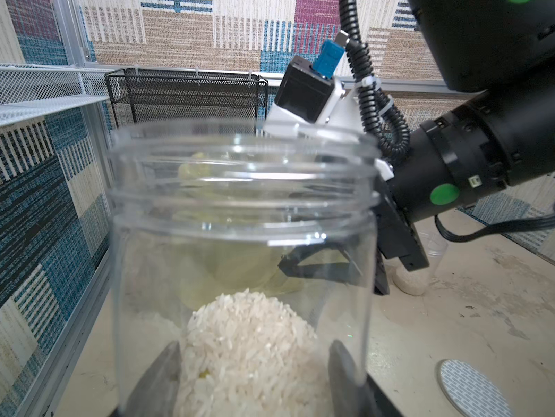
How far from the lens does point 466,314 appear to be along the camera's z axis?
0.475 meters

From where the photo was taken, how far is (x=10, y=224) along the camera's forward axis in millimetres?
312

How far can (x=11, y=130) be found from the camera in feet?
1.033

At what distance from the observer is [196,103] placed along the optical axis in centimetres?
59.9

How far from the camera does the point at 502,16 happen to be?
12.2 cm

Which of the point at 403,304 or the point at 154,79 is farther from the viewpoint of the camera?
the point at 154,79

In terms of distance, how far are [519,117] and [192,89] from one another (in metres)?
0.617

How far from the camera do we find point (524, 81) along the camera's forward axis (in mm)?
138

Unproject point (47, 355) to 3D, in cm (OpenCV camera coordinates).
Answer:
(-38.7, 23.1, 36.7)

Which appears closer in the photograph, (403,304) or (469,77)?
(469,77)

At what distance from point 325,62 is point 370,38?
2.093ft

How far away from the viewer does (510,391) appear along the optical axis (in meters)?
0.378

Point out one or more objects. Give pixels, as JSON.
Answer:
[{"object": "large clear jar", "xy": [242, 234]}]

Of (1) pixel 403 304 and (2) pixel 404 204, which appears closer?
(2) pixel 404 204

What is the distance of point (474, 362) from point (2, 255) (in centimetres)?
72.5

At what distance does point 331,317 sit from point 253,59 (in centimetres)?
66.5

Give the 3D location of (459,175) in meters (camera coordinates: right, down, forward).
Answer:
(0.106, -0.019, 0.146)

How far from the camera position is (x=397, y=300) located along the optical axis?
48.2cm
